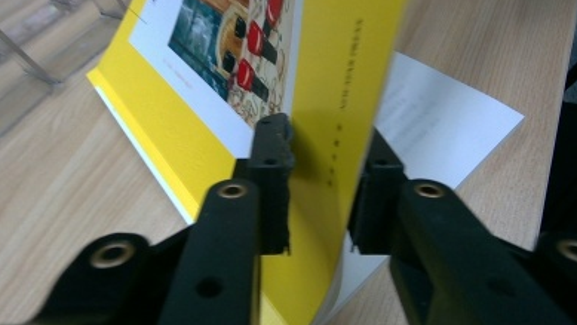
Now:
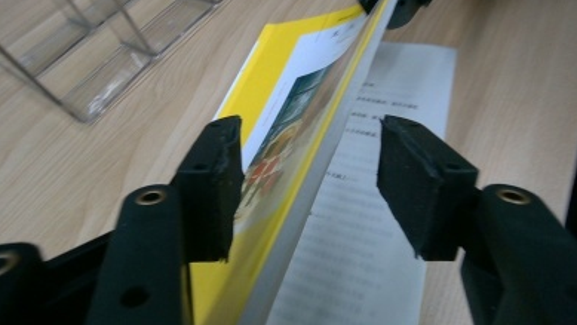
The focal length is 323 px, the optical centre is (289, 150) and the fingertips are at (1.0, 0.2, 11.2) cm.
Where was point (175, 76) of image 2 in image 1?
[78, 106]
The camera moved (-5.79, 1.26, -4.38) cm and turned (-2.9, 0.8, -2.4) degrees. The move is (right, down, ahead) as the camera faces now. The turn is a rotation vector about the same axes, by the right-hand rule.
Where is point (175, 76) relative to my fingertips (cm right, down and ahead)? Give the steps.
Match in image 1: (78, 106)
Lens distortion: small
Corrected for the turn = (78, 106) rotated by (2.9, -0.8, 2.4) degrees = (72, 80)
Parallax in x = 72 - 175 = -103 px
Pixels from centre = 72 - 289 = -217 px
Depth = (focal length · move right - pixels from centre · move ahead) / parallax = (323 · (-5.79) - (-217) · (-4.38)) / (-103) = (-1870.17 - 950.46) / (-103) = -2820.63 / (-103) = 27.4 cm
Right of the camera = (x - centre x) · depth / focal length = (175 - 289) · 27.4 / 323 = -9.7 cm
Down from the camera = (y - centre y) · depth / focal length = (76 - 150) · 27.4 / 323 = -6.3 cm
Offset = (right, down, depth) - fingertips = (-9.7, -6.3, 27.4) - (1.0, 0.2, 11.2) = (-10.7, -6.5, 16.2) cm
Between the fingers? no
